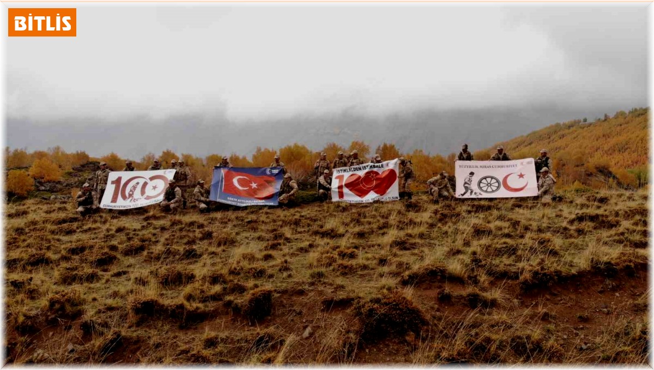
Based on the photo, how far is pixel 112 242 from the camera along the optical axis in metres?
10.7

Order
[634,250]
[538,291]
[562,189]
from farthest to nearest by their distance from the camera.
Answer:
[562,189] → [634,250] → [538,291]

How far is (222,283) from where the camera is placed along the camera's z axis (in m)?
7.57

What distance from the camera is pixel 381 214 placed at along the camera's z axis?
13.0 m

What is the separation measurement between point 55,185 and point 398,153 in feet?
121

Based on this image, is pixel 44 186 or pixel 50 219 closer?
pixel 50 219

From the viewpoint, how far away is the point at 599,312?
6184mm

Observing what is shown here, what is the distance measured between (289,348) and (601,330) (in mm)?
4507

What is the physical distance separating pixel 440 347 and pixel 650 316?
3.51 meters

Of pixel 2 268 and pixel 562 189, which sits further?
pixel 562 189

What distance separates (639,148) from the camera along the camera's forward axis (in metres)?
69.5

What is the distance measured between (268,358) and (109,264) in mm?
5679

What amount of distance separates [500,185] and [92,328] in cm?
1407

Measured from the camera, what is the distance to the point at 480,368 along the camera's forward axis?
4895 millimetres

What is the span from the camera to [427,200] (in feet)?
51.6

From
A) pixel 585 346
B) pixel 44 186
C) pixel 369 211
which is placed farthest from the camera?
pixel 44 186

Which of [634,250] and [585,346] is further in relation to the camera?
[634,250]

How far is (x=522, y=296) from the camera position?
22.0 feet

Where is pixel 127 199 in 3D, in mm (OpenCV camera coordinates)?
(-7871, 581, 15469)

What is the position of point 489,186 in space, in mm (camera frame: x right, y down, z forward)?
(6349, 64, 15328)

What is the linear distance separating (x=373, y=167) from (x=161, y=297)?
33.9 feet

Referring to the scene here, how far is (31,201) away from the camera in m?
19.7

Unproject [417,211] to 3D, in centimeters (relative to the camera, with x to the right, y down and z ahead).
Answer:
(315, 93, 1359)
